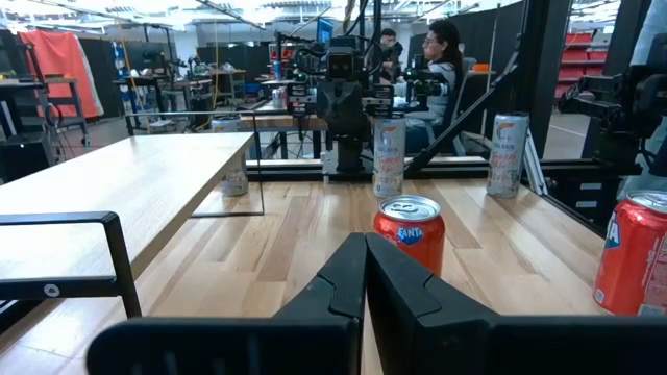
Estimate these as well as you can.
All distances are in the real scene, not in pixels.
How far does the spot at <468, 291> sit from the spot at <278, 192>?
43.3 cm
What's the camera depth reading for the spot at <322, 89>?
55.1 cm
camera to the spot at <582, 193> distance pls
75.8 cm
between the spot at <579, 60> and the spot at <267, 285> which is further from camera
The spot at <579, 60>
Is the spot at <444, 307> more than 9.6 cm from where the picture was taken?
Nope
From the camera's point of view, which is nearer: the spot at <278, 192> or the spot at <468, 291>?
The spot at <468, 291>
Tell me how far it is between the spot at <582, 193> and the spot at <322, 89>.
63.9 cm
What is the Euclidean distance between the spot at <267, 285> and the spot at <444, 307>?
37.2 cm
